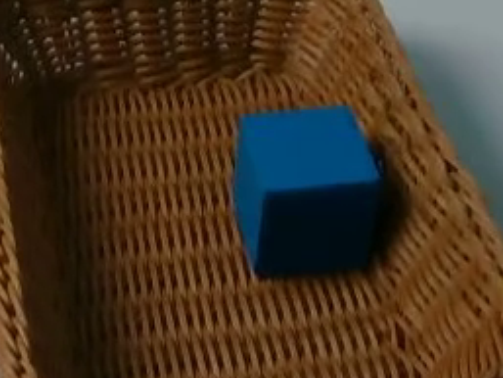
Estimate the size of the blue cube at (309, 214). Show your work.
Actual size: about 7.1 cm
Opposite edges: (304, 111), (313, 275)
Size in pixels = sqrt((313 - 304)^2 + (275 - 111)^2) = 164 px
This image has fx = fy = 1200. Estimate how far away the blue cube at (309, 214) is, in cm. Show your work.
Depth = focal length * actual size / size in pixels = 1200 * 7.1 / 164 = 52.0 cm
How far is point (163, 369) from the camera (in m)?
0.501
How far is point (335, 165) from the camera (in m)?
0.498
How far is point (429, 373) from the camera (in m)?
0.485
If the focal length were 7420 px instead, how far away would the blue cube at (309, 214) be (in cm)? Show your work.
Depth = focal length * actual size / size in pixels = 7420 * 7.1 / 164 = 321.2 cm
